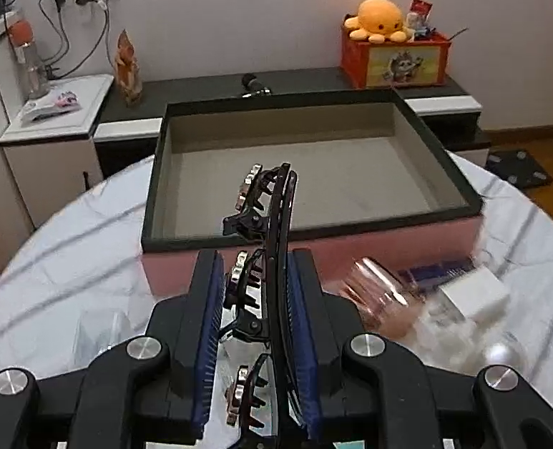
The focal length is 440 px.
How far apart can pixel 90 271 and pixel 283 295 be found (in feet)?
1.014

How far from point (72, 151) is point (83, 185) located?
0.122 meters

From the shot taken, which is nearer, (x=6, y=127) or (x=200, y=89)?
(x=6, y=127)

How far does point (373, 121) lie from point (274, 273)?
1.486 ft

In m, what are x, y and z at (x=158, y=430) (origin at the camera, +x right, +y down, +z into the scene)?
(-0.019, 0.036, 0.067)

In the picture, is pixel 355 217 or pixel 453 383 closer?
pixel 453 383

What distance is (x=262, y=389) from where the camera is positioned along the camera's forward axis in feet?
0.340

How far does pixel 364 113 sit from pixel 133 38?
1087 millimetres

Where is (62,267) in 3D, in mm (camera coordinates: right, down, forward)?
(-193, 45, 368)

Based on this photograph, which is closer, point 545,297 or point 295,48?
point 545,297

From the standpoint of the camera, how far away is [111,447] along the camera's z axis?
0.178ft

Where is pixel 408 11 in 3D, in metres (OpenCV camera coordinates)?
(0.482, -0.732, 1.377)

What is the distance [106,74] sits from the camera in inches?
53.57

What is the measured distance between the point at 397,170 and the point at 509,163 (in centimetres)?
147.2

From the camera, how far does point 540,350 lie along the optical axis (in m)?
0.291

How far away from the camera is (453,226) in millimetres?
346

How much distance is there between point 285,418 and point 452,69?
173.4 cm

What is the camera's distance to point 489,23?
4.737 ft

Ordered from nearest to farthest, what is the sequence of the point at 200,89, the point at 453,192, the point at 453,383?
the point at 453,383 → the point at 453,192 → the point at 200,89

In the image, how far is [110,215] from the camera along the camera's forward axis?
424 millimetres

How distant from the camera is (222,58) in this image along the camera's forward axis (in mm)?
1405

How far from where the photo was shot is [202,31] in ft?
4.379

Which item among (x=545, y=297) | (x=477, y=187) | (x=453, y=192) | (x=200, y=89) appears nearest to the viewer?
(x=545, y=297)
